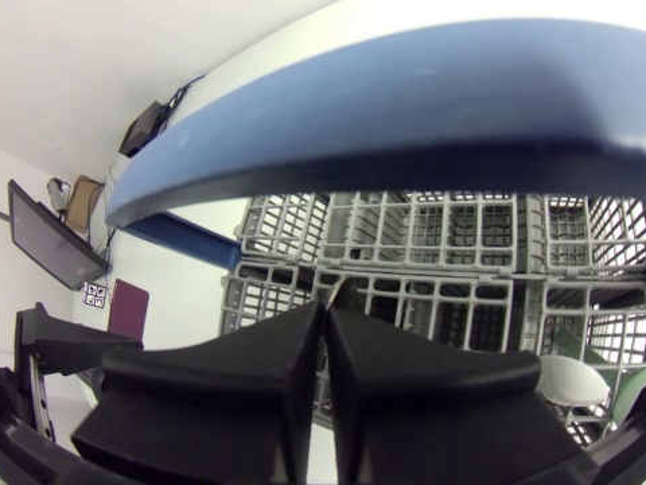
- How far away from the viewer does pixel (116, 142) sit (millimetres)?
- 1114 mm
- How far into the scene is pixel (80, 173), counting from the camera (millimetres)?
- 1530 mm
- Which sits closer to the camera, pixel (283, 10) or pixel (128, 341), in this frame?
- pixel (128, 341)
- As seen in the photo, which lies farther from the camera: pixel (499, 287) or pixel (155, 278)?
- pixel (155, 278)
